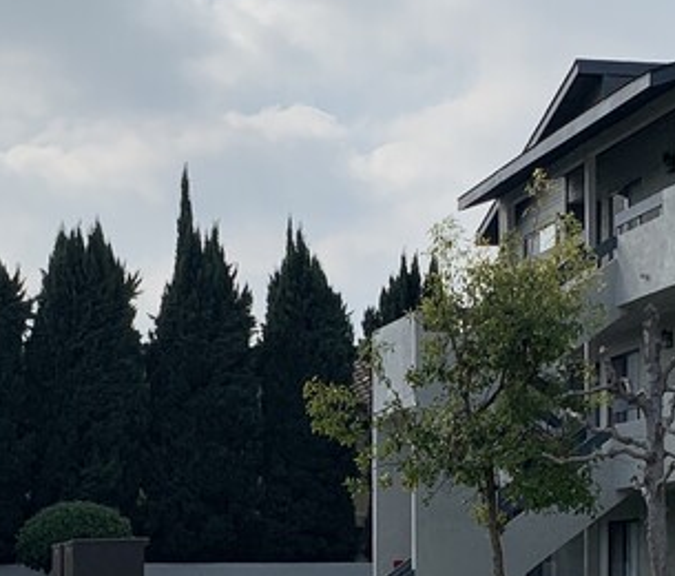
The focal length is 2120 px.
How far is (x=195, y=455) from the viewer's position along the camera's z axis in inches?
1985

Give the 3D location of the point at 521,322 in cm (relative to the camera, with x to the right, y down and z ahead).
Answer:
(274, 51, 3167)

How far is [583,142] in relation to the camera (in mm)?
40092

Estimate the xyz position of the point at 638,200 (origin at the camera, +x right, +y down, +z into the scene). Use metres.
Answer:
(5.66, -1.65, 39.93)

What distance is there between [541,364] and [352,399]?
3.67 meters

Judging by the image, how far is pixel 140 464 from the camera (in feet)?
165

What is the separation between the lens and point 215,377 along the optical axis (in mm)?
51173

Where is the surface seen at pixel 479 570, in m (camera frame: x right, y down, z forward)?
(2.40, 4.77, 35.96)

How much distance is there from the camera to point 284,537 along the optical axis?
5080cm

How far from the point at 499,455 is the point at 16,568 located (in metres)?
19.8

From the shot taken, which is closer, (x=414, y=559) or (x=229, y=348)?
(x=414, y=559)

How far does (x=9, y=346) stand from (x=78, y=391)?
2.00m

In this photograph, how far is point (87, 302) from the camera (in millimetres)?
50939

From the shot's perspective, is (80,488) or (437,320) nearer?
(437,320)

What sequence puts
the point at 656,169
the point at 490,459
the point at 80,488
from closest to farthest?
the point at 490,459 → the point at 656,169 → the point at 80,488

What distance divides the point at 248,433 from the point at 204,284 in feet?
13.0

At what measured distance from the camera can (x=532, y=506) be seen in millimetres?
31115

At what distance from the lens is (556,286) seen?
3203cm

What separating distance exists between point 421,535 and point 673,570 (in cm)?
500

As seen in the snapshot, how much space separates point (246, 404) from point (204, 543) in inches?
138

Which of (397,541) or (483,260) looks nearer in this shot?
(483,260)

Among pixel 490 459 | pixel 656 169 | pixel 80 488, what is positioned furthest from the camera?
pixel 80 488

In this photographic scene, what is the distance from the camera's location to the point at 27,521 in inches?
1870
